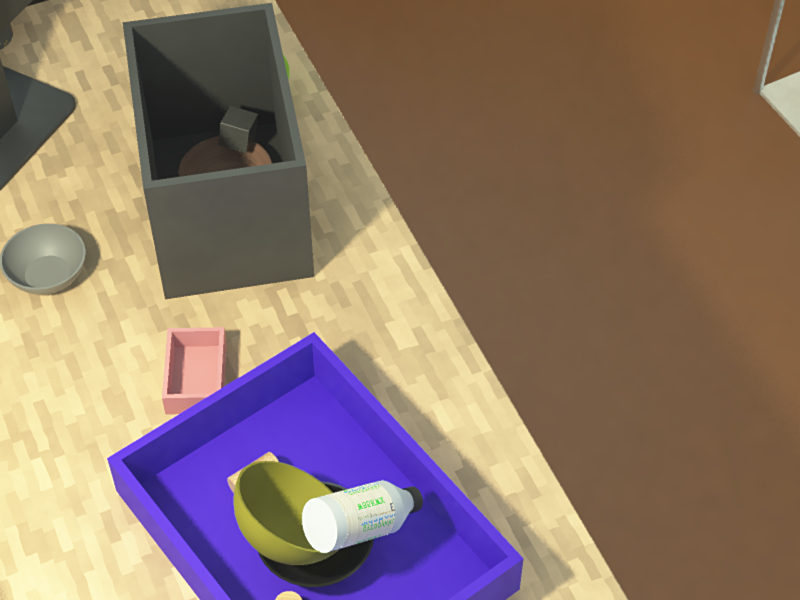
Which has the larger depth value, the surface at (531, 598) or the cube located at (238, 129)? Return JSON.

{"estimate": "cube located at (238, 129)"}

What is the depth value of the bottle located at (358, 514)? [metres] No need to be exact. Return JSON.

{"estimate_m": 1.8}

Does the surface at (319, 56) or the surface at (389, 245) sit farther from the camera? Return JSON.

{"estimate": "surface at (319, 56)"}

